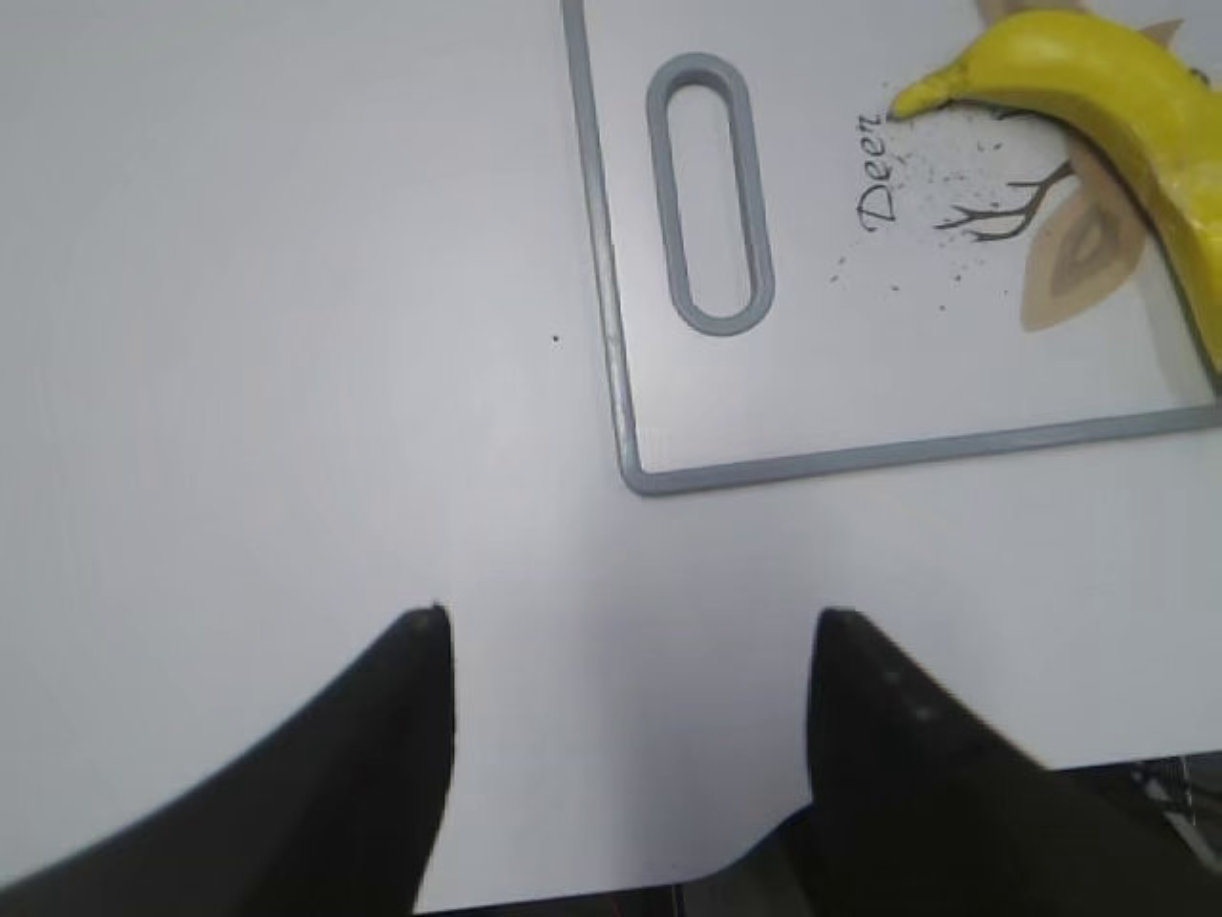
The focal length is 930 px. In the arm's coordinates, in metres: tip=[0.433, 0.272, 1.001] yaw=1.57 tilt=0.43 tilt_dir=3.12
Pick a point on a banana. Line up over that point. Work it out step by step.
Banana: at (1075, 67)
Where the gripper would land: (615, 560)
Gap right in the picture: about 0.161 m
Gap up in the picture: about 0.178 m
Picture right, in the arm's axes = (cos(yaw), sin(yaw)) = (cos(1.57), sin(1.57)) = (0.001, 1.000)
Picture up, in the arm's axes = (-sin(yaw), cos(yaw)) = (-1.000, 0.001)
Move = gap right * picture right + gap up * picture up = 0.161 * (0.001, 1.000) + 0.178 * (-1.000, 0.001) = (-0.178, 0.161) m
Target = tip + move = (0.433, 0.272) + (-0.178, 0.161) = (0.255, 0.433) m
Distance to move = sqrt((-0.178)^2 + 0.161^2) = 0.240 m
Already lined up (within 0.02 m)? 0.240 >= 0.02, so no
